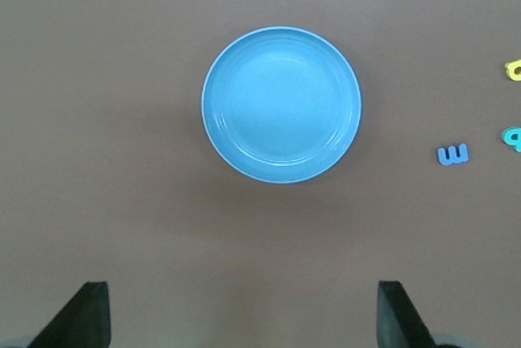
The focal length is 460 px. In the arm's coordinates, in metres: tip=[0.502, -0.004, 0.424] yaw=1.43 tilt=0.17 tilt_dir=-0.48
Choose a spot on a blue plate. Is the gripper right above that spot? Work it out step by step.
Blue plate: at (282, 95)
Where the gripper would land: (284, 85)
Error right in the picture ≈ -0.003 m
Error up in the picture ≈ -0.014 m
Picture right, in the arm's axes = (cos(yaw), sin(yaw)) = (cos(1.43), sin(1.43)) = (0.140, 0.990)
Picture up, in the arm's axes = (-sin(yaw), cos(yaw)) = (-0.990, 0.140)
Move = error right × picture right + error up × picture up = -0.003 × (0.140, 0.990) + (-0.014) × (-0.990, 0.140) = (0.013, -0.005) m
Target = tip + move = (0.502, -0.004) + (0.013, -0.005) = (0.515, -0.009) m
Distance to move = √(0.013² + (-0.005)²) = 0.014 m
Lined up (within 0.02 m)? 0.014 < 0.02, so yes
